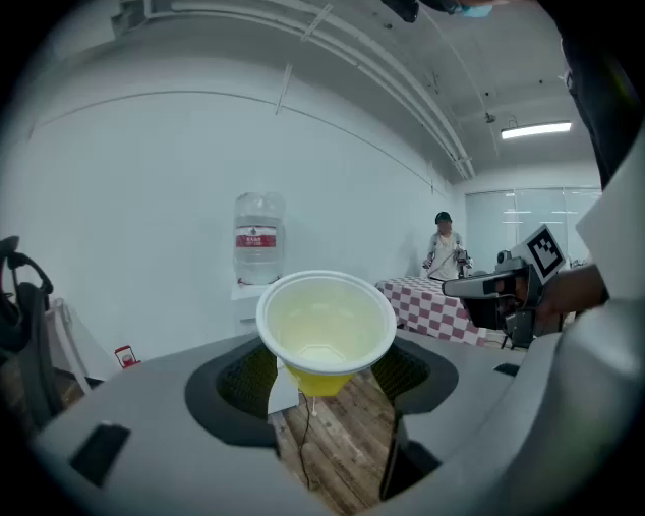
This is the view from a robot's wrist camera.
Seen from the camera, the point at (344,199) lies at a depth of 1.157 meters.
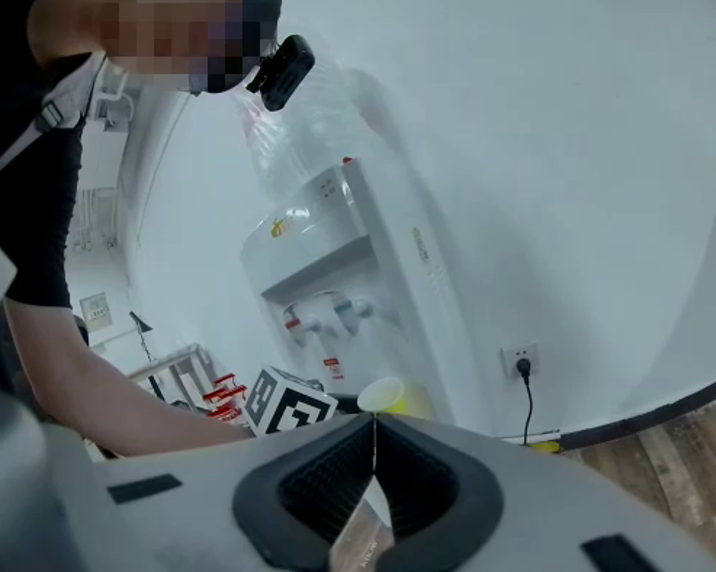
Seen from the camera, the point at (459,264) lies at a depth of 0.452 meters.
